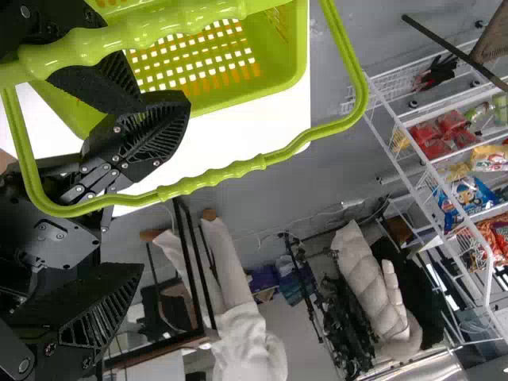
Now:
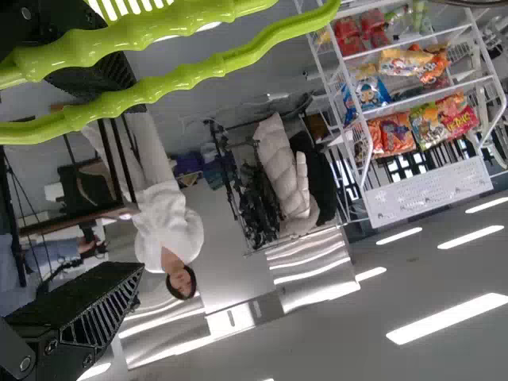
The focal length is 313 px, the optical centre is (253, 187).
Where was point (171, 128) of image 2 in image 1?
[246, 243]
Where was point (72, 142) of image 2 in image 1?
[156, 263]
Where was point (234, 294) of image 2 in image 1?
out of view
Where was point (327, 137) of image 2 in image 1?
[413, 241]
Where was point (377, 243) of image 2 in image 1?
[504, 370]
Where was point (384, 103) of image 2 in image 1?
[489, 203]
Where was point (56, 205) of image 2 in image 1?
[136, 326]
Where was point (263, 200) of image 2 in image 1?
[351, 318]
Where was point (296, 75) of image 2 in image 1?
[369, 181]
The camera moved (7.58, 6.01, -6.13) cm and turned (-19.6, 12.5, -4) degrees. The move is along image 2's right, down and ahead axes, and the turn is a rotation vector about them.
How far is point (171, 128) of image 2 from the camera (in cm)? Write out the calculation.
In image 1: (246, 243)
Lens distortion: small
With the camera's turn undone = (246, 243) rotated by (19.6, -12.5, 4) degrees = (175, 131)
Shift in x = 175 - 171 = 4 px, too small to triangulate
Depth ≈ 330.8 cm
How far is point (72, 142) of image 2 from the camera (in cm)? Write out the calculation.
In image 1: (156, 263)
Lens distortion: small
With the camera's turn undone = (156, 263) rotated by (19.6, -12.5, 4) degrees = (75, 146)
Shift in y = 146 - 142 = 4 px, too small to triangulate
Depth ≈ 285.1 cm
